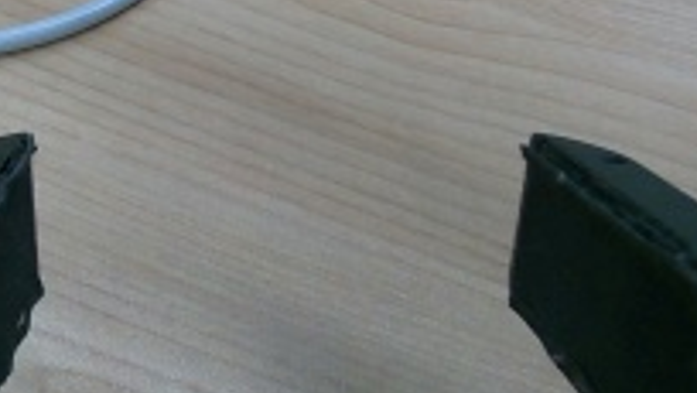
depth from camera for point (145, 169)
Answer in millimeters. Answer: 151
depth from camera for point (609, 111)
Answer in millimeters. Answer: 184
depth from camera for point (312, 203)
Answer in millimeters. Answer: 155
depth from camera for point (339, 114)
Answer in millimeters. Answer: 168
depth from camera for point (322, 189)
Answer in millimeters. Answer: 158
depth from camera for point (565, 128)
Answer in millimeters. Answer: 178
